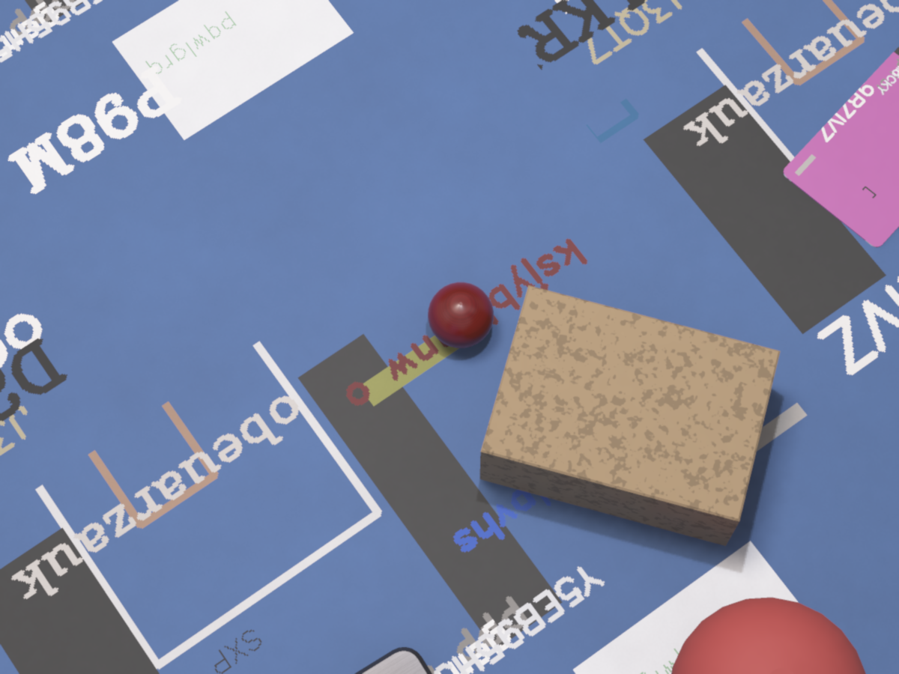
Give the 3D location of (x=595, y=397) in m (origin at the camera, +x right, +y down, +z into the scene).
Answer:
(0.058, 0.024, 0.778)

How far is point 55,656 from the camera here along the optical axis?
0.790 m

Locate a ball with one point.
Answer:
(461,314)

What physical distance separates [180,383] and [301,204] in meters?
0.095

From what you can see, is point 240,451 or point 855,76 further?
point 855,76

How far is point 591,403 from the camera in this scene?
77.7 centimetres

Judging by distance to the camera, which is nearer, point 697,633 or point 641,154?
point 697,633

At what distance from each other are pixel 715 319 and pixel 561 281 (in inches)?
2.66

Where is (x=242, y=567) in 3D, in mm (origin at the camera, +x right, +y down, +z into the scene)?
(-85, 94, 801)

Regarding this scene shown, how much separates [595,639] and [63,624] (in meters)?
0.216

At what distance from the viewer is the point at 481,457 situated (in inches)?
30.67

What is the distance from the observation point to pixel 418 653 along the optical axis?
0.779 meters

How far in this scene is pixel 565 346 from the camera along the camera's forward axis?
785mm

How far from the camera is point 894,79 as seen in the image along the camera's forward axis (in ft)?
2.856

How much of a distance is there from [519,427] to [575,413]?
2.3 cm

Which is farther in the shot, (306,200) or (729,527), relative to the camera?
(306,200)

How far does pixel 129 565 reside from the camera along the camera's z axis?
0.802 meters

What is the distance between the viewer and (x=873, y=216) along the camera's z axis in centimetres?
84.9
